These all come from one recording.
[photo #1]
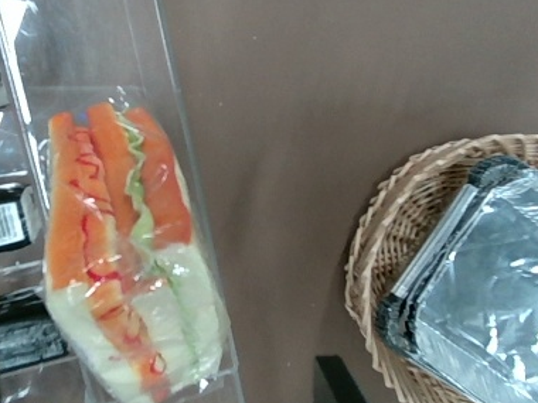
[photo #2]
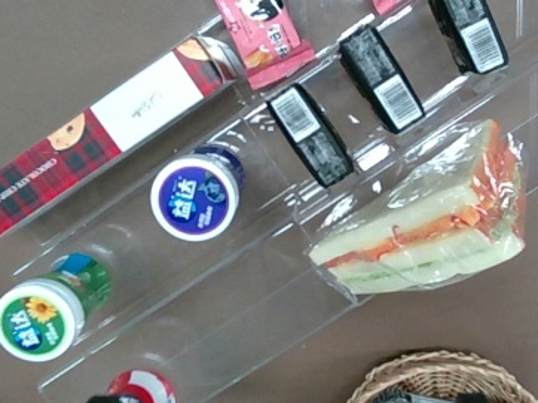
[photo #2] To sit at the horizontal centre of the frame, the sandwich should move left.
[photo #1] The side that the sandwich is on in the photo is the left.
